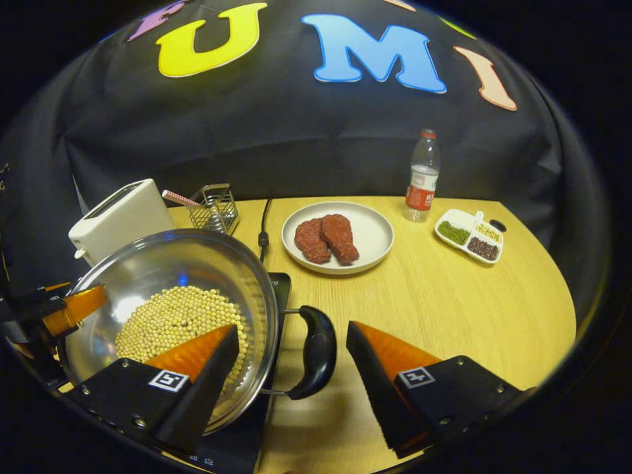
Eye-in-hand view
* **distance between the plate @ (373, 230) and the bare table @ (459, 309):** 0.237 meters
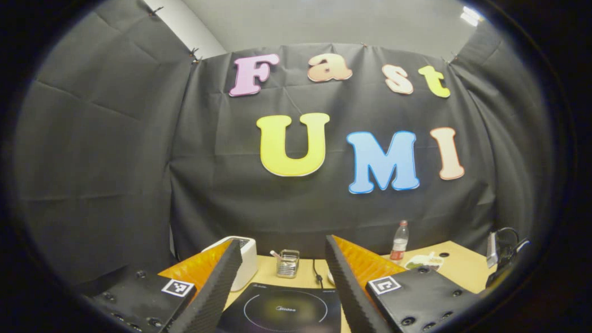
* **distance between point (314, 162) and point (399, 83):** 0.775 meters
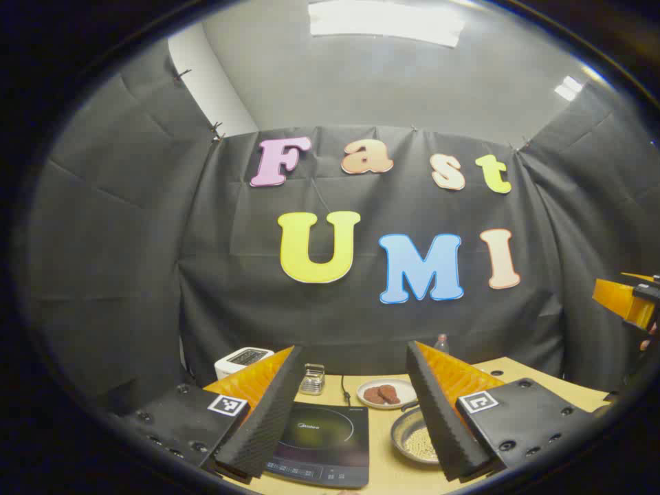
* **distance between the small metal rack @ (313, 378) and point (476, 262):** 0.860 meters
